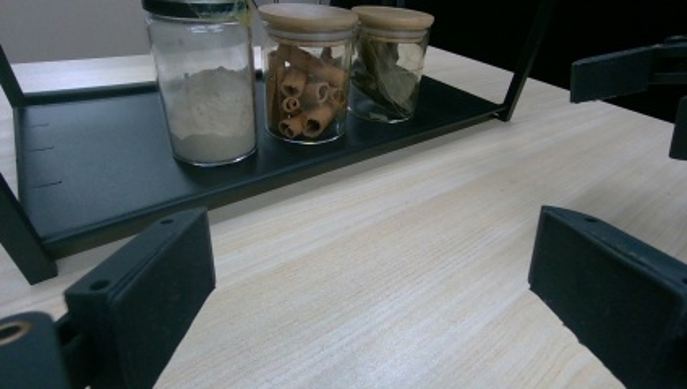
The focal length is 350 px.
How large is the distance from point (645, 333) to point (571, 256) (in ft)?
0.063

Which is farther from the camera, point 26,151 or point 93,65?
point 93,65

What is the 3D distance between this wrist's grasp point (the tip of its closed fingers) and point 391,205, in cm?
9.4

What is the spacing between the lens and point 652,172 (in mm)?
283

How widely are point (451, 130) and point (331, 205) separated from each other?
0.158 metres

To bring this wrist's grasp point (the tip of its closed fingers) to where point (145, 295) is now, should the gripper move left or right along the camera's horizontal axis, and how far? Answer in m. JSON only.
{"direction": "left", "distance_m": 0.044}

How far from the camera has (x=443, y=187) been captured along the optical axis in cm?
22.9

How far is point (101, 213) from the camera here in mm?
170

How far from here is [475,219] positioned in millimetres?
202

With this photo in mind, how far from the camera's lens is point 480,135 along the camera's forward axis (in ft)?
1.004

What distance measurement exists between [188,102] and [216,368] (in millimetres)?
135

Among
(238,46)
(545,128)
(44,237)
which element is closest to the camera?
(44,237)

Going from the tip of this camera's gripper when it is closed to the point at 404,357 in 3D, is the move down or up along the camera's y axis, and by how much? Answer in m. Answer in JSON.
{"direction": "down", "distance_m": 0.051}

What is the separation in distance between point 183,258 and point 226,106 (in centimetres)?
14.2

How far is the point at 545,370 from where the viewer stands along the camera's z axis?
128mm

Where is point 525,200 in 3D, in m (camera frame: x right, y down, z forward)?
(0.117, 0.003, 0.225)

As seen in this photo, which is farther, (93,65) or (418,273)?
(93,65)

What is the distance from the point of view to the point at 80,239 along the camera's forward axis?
5.71 inches

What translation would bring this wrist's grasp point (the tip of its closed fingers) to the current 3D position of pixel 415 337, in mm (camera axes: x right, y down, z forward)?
(18, 47, 21)

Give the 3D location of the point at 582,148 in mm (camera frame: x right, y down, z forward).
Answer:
(210, -41, 307)

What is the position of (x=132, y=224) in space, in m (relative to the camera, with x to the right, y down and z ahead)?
(-0.096, 0.013, 0.159)

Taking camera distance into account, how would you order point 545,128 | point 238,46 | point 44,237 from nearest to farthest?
point 44,237 → point 238,46 → point 545,128

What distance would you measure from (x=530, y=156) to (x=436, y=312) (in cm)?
19.3

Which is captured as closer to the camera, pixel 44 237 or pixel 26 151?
pixel 44 237

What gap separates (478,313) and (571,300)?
0.245 feet

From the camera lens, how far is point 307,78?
0.228 metres

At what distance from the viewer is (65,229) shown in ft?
0.472
